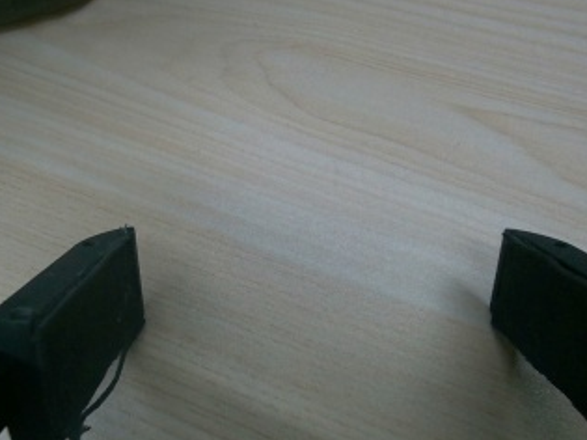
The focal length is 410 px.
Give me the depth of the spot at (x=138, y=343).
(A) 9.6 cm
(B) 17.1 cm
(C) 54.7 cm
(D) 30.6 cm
(A)
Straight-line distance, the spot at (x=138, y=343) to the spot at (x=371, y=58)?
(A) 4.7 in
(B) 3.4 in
(A)
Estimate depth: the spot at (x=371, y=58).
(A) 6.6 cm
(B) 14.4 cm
(B)
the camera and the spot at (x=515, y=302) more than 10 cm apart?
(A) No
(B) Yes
(A)
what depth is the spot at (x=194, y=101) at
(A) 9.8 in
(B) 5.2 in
(B)
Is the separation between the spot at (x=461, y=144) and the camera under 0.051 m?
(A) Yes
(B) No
(B)
